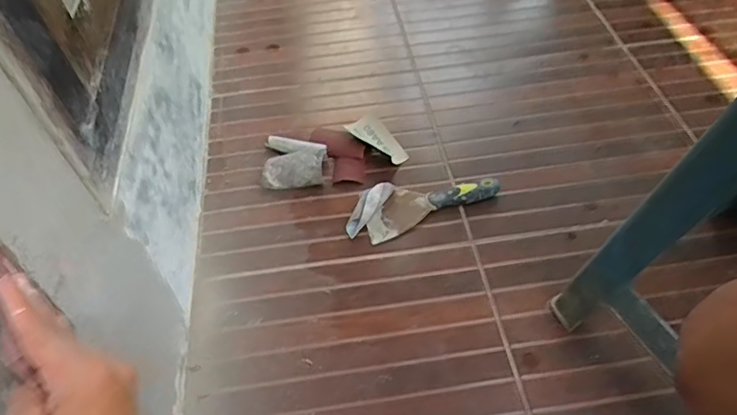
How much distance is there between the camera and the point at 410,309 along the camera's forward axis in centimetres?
69.3

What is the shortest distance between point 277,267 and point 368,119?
30.1 cm

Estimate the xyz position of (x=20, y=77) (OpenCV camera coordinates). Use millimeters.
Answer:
(-252, -94, 394)

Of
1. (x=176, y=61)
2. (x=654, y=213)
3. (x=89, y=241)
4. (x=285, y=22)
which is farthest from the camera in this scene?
(x=285, y=22)

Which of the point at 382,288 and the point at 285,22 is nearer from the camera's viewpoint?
the point at 382,288

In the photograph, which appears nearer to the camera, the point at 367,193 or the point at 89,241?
the point at 89,241

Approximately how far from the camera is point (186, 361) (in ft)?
2.141

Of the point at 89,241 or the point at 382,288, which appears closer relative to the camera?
the point at 89,241

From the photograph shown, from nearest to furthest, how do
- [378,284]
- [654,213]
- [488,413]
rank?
[654,213], [488,413], [378,284]

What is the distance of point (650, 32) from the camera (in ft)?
3.233

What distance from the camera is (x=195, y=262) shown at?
29.40 inches

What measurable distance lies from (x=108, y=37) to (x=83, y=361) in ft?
1.293

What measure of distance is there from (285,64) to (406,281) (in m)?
0.532

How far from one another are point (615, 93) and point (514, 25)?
0.741 ft

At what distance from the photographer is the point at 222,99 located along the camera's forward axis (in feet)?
3.248

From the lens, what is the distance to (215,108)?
971 mm

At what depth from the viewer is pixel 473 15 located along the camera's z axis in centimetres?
103.9

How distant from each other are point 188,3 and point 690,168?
0.821m

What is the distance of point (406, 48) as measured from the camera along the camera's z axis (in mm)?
1050

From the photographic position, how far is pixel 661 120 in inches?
35.65

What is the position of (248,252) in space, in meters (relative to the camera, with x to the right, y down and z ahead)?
(-0.167, 0.063, 0.759)

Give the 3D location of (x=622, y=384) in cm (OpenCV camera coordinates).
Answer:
(29.1, 20.2, 62.1)

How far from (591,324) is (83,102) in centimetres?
59.9
